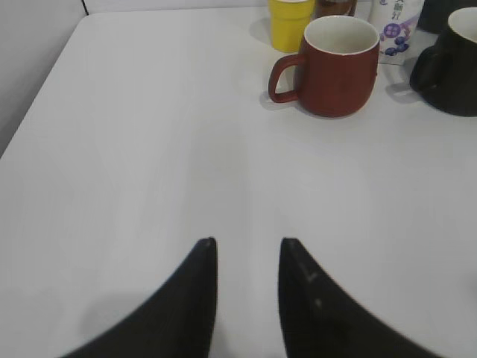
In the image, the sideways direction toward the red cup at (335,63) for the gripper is right.
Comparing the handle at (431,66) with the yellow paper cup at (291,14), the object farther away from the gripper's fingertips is the yellow paper cup.
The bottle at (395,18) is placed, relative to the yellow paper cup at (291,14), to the right in this shot.
